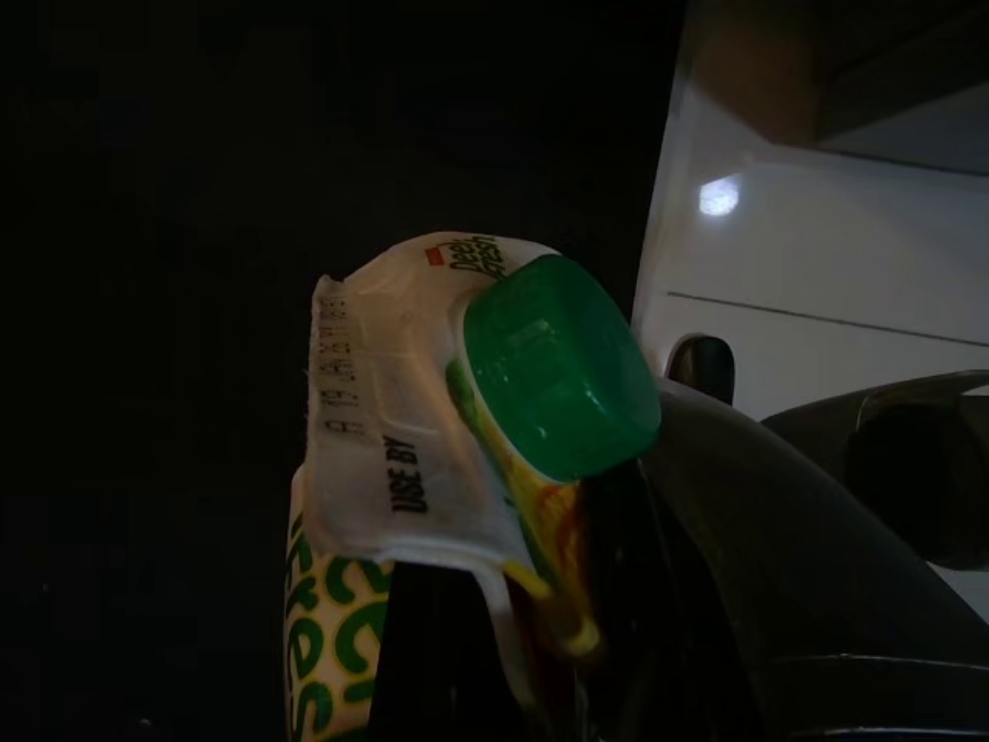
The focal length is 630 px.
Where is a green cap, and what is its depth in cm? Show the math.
Location: (553, 356)
Opposite edges: (512, 275), (608, 467)
Apparent span = √((608 - 512)² + (467 - 275)²) = 215 px
Actual span ≈ 2.5 cm
Distance from the camera = focal length × actual span / apparent span = 630 × 2.5 / 215 = 7.3 cm
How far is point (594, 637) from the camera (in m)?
0.067
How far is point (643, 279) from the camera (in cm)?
58.8
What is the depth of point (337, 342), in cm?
8.2
